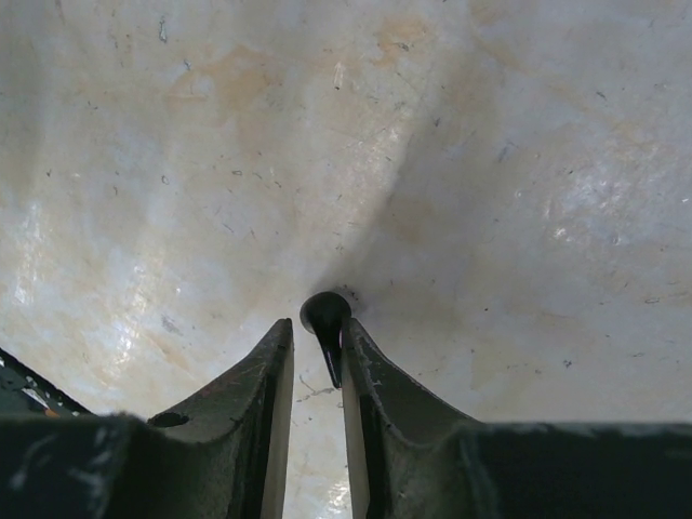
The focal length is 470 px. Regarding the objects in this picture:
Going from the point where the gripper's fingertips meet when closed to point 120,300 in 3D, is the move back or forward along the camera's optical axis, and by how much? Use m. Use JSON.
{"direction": "forward", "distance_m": 0.039}

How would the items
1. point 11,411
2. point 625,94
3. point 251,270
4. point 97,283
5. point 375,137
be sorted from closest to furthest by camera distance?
point 625,94
point 375,137
point 251,270
point 97,283
point 11,411

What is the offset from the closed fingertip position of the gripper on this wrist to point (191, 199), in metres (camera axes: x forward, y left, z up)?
(0.011, 0.044, 0.042)

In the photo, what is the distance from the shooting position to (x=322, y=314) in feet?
0.505

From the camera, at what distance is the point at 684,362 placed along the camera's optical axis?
0.133 m

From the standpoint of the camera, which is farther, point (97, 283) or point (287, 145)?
point (97, 283)

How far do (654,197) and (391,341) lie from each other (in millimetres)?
85

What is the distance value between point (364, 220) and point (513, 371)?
67 millimetres

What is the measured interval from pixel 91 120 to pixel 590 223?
162mm

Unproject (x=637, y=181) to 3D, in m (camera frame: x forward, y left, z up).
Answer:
(0.119, -0.073, 0.020)

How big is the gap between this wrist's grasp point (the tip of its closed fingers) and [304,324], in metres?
0.013

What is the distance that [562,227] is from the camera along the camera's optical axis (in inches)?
5.06

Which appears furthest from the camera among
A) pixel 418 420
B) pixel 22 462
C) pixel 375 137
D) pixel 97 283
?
pixel 97 283

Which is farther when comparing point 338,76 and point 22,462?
point 338,76

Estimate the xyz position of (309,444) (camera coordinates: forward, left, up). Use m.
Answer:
(0.187, 0.015, -0.075)

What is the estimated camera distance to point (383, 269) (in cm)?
14.8

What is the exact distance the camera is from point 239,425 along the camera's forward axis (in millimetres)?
68

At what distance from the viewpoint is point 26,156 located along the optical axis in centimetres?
17.4

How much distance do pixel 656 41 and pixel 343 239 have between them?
0.305 ft

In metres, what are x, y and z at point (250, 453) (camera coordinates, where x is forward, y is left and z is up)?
(0.070, 0.014, -0.029)

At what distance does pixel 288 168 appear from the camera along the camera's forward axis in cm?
14.5

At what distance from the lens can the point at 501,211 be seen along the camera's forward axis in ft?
0.431

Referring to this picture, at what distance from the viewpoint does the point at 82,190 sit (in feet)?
0.564

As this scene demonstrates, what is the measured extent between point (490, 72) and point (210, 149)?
8.7 centimetres

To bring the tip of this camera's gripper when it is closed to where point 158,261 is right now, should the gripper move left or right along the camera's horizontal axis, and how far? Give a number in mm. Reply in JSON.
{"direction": "left", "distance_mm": 62}

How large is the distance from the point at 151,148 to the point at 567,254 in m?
0.134
